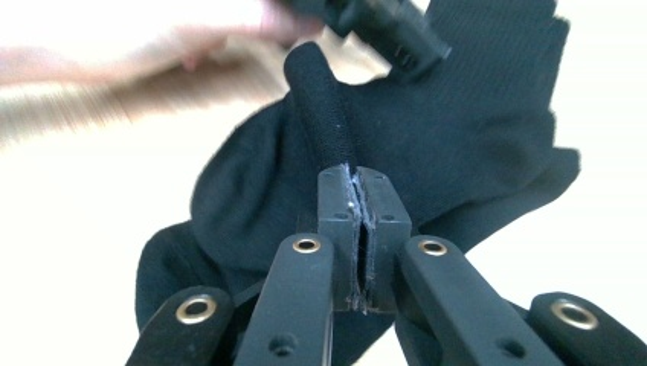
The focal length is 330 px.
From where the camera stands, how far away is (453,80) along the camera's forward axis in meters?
0.181

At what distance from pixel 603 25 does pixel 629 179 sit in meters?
0.125

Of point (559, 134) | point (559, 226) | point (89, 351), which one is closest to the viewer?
point (89, 351)

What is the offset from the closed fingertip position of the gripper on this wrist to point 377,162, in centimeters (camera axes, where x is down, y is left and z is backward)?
(-1.6, -1.8, -5.0)

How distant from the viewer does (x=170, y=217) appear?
14.8 centimetres

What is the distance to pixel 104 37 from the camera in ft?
0.503

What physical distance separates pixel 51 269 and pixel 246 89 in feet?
0.417

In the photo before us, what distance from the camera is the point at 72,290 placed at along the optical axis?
0.133m

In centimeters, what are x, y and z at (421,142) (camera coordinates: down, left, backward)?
(-2.0, -5.0, -16.7)

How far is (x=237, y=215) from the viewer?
14.3cm

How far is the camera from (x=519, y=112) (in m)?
0.173

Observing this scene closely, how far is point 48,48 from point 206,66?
7.8cm

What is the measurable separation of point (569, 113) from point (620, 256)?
0.263 ft

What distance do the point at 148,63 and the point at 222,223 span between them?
9.7 centimetres

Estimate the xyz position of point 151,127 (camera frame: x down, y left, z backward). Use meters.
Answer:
(-0.030, 0.093, -0.180)

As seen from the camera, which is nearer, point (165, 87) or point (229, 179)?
point (229, 179)

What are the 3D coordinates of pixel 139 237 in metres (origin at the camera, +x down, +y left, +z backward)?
(0.024, 0.080, -0.145)

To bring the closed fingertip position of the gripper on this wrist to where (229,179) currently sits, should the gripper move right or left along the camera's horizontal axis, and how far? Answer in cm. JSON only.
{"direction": "left", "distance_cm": 5.2}

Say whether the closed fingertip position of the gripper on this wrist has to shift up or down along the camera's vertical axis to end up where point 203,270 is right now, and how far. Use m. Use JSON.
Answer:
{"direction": "down", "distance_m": 0.027}

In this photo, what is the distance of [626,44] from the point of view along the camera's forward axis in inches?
8.03

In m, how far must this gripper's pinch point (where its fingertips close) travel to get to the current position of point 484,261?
0.059

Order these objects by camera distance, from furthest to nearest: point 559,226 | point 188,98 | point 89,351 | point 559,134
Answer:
1. point 188,98
2. point 559,134
3. point 559,226
4. point 89,351

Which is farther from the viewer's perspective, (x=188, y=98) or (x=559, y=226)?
(x=188, y=98)

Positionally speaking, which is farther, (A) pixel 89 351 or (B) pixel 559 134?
(B) pixel 559 134

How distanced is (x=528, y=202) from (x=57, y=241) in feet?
0.708

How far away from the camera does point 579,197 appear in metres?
0.149

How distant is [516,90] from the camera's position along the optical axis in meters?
0.177
